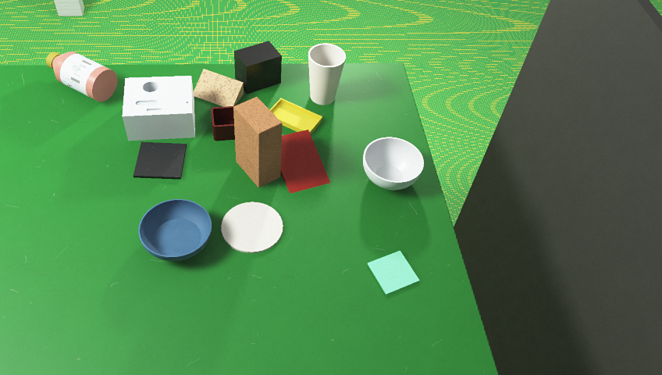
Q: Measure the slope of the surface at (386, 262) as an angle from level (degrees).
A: 0
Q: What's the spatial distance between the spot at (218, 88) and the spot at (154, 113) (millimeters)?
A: 155
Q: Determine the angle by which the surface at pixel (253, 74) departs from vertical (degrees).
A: 0
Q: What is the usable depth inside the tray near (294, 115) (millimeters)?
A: 8
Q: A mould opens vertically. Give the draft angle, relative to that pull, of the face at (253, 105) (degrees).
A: 90
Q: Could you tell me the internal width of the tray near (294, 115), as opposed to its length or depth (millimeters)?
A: 46
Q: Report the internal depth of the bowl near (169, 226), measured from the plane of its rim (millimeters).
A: 27
